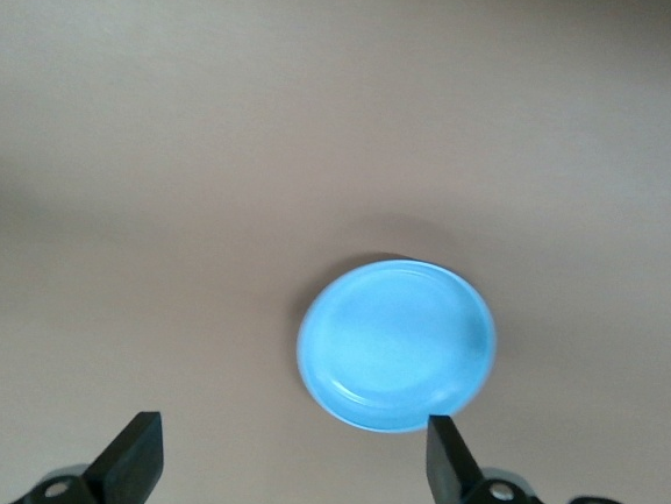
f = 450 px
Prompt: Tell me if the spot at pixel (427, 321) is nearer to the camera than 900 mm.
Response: yep

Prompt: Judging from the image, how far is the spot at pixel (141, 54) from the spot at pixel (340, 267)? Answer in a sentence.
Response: It's about 265 mm.

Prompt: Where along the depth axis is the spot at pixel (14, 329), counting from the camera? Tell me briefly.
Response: Around 461 mm.

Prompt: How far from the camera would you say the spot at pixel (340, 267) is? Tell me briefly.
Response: Maybe 453 mm.

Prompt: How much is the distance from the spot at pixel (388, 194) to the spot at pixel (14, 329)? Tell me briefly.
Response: Approximately 412 mm.

